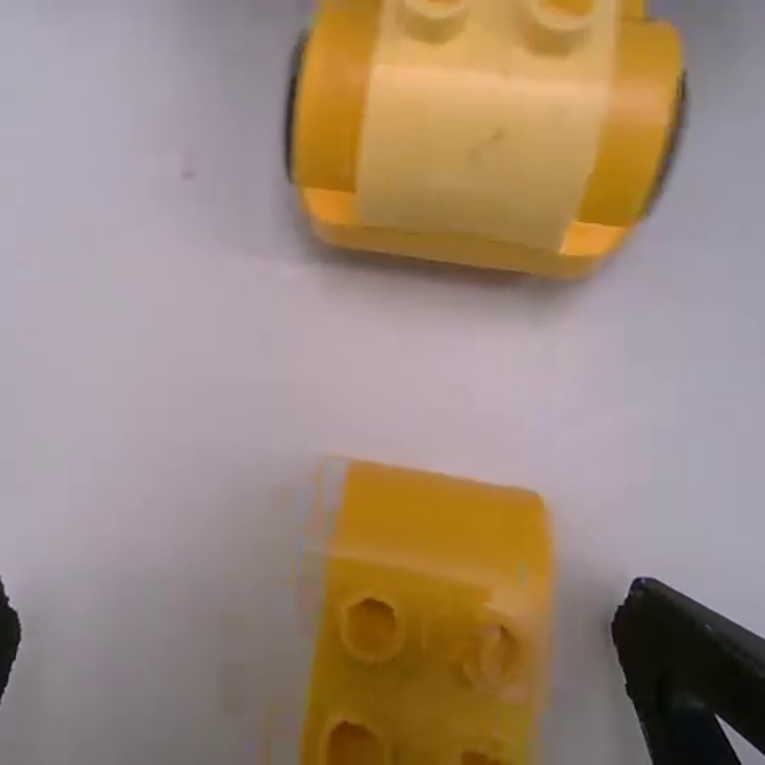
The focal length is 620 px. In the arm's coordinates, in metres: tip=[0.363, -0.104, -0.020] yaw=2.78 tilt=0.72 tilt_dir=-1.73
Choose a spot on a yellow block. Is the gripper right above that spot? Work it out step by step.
Yellow block: pixel (424, 639)
Spot straight below the gripper: (313, 614)
Offset right in the picture ≈ 0.017 m
Offset up in the picture ≈ -0.002 m
Picture right, in the arm's axes = (cos(yaw), sin(yaw)) = (cos(2.78), sin(2.78)) = (-0.935, 0.354)
Picture up, in the arm's axes = (-sin(yaw), cos(yaw)) = (-0.354, -0.935)
Move = offset right × picture right + offset up × picture up = 0.017 × (-0.935, 0.354) + (-0.002) × (-0.354, -0.935) = (-0.015, 0.008) m
New position = tip + move = (0.363, -0.104) + (-0.015, 0.008) = (0.348, -0.096) m
Distance to move = √((-0.015)² + 0.008²) = 0.017 m
Lined up (within 0.02 m)? 0.017 < 0.02, so yes
